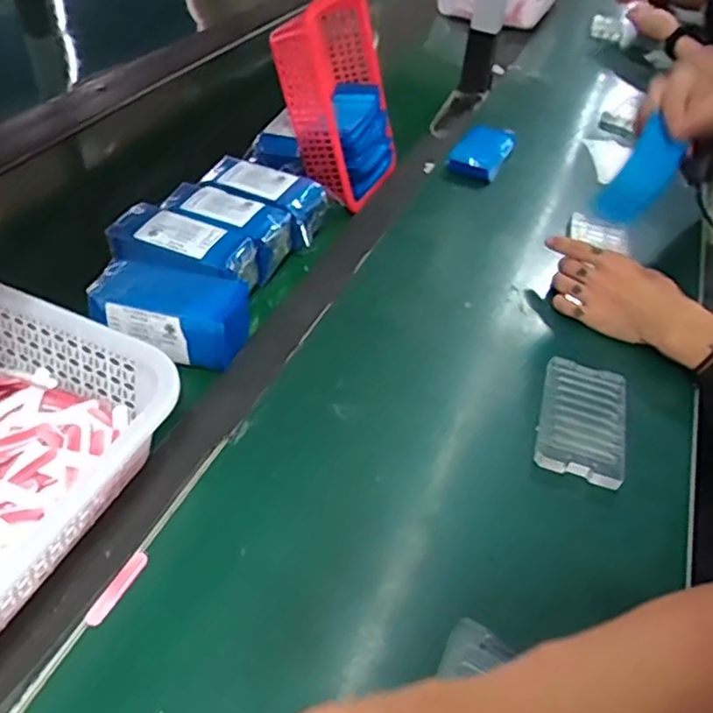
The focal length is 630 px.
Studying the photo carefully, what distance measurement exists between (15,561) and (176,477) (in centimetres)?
11.5

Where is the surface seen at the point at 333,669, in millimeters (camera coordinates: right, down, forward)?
(-14, 190, 381)

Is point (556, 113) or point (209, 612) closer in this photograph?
point (209, 612)

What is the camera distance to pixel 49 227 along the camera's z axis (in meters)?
1.69

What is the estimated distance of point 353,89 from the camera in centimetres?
78.6

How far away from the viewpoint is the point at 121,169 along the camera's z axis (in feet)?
5.64

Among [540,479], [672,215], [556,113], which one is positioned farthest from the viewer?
[556,113]

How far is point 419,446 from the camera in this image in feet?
1.67

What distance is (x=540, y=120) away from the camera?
107.9cm

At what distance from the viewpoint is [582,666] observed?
0.31 metres

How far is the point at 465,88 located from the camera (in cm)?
108.1

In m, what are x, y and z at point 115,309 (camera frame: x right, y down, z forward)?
(-0.200, -0.039, 0.521)

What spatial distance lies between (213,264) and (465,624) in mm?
363

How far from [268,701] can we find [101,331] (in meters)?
0.27

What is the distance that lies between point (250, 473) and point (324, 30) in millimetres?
556

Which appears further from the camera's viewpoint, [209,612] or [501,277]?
[501,277]

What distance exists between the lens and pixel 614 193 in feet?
2.75

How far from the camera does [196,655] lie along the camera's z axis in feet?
1.24

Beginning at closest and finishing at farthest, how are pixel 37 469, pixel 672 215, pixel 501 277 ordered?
pixel 37 469, pixel 501 277, pixel 672 215

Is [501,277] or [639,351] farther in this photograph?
[501,277]

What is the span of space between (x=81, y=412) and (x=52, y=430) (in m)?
0.02

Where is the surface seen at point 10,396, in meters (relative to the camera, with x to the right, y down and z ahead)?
(-0.258, 0.030, 0.469)

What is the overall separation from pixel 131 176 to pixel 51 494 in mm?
1506
